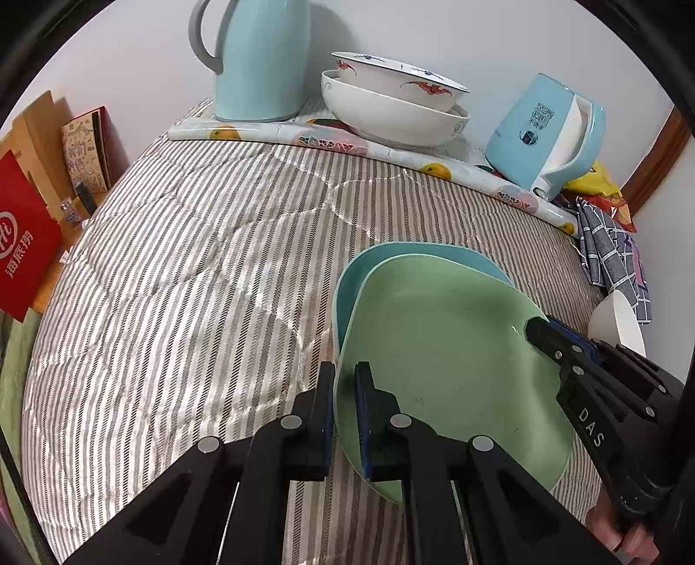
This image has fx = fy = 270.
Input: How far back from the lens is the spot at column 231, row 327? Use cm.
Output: about 15.9 centimeters
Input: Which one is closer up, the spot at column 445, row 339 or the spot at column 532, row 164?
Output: the spot at column 445, row 339
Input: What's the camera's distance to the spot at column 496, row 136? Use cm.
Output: about 30.9 centimeters
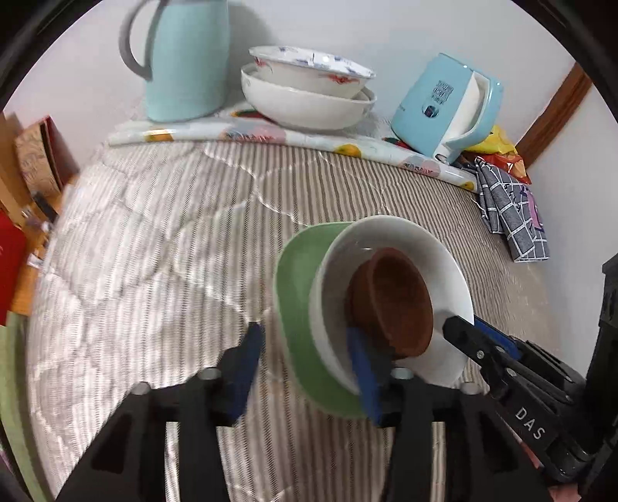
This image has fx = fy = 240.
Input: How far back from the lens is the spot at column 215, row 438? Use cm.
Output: about 5.1 centimeters
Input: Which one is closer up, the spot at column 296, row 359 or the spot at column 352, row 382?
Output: the spot at column 352, row 382
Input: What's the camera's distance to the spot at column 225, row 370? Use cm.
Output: about 8.0 centimeters
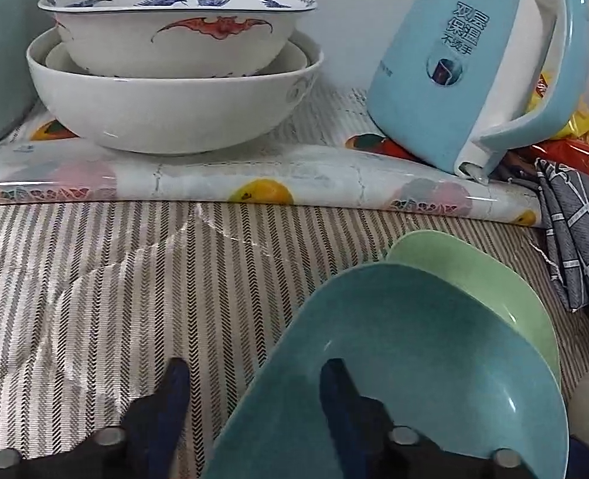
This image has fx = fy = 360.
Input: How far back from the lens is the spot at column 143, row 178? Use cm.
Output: about 18.4 centimeters
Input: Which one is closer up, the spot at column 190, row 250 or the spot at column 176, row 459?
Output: the spot at column 176, row 459
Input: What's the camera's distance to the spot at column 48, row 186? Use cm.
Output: about 16.6 centimeters
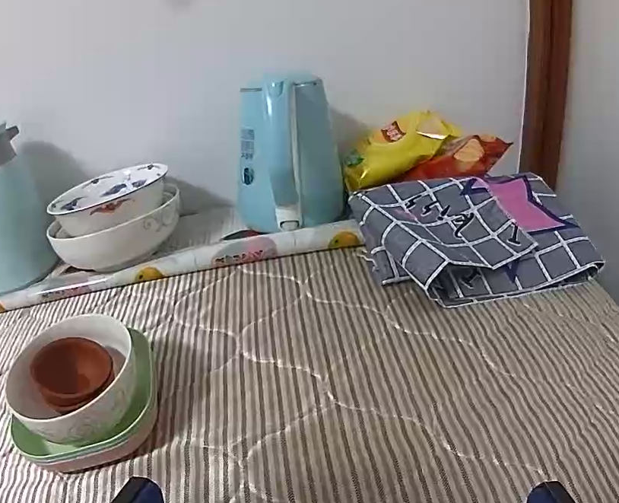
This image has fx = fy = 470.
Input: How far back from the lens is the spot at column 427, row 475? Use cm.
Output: about 29.9 centimeters
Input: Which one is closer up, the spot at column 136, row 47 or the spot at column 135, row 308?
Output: the spot at column 135, row 308
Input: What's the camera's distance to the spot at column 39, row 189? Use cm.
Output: about 68.1 centimeters
